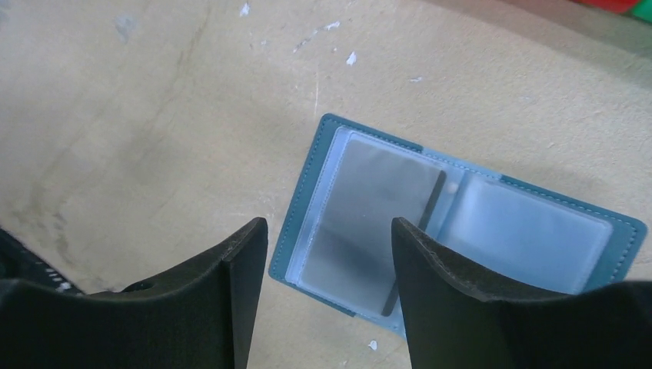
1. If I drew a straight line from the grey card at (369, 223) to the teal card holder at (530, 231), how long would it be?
about 83 mm
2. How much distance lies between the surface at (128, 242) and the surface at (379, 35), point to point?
about 210 mm
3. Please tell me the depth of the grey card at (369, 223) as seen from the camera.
about 190 mm
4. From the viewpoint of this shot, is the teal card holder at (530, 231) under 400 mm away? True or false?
true
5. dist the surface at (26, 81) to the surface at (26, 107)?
about 18 mm
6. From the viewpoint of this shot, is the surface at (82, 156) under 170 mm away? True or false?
false
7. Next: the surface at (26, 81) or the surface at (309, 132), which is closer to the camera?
the surface at (309, 132)
